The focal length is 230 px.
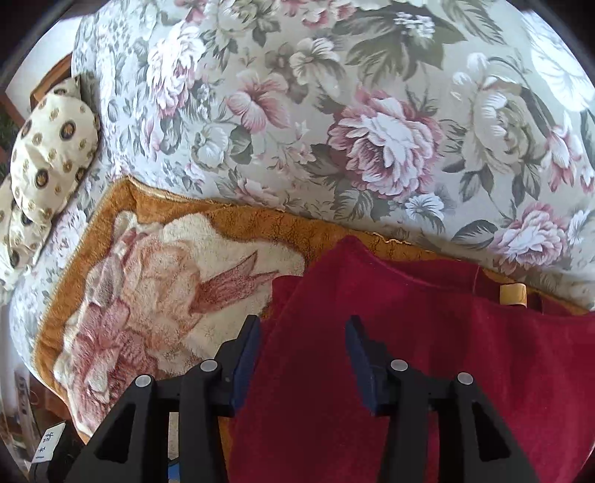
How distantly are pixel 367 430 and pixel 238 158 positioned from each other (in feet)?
0.766

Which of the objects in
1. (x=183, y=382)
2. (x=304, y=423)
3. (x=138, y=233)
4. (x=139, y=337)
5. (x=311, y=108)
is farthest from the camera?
(x=138, y=233)

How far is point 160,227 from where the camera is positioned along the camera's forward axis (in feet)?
0.859

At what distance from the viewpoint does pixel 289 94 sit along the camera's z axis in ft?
0.434

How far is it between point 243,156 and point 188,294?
0.457 ft

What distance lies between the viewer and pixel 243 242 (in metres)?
0.219

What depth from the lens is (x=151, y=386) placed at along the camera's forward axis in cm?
6.1

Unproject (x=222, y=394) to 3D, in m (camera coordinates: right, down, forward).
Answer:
(-0.026, 0.044, 0.065)

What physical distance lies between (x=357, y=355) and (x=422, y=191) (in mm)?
117

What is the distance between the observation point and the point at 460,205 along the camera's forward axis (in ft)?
0.422

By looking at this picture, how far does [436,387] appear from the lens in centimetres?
6.5

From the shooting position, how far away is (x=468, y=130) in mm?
92

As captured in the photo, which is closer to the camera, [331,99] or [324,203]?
[331,99]

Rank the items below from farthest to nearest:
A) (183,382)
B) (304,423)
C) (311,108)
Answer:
(311,108) > (304,423) > (183,382)

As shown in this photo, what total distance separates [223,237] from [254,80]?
151 mm

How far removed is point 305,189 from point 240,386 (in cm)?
16.0

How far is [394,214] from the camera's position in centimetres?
16.6

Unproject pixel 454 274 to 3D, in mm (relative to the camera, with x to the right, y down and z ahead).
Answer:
(117, 9, 145)

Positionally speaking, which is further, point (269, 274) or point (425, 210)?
point (269, 274)

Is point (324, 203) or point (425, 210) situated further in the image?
point (324, 203)

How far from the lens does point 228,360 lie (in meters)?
0.080

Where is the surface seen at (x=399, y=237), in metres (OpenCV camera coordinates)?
(0.085, -0.021, 0.181)

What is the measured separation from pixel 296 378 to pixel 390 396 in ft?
0.215
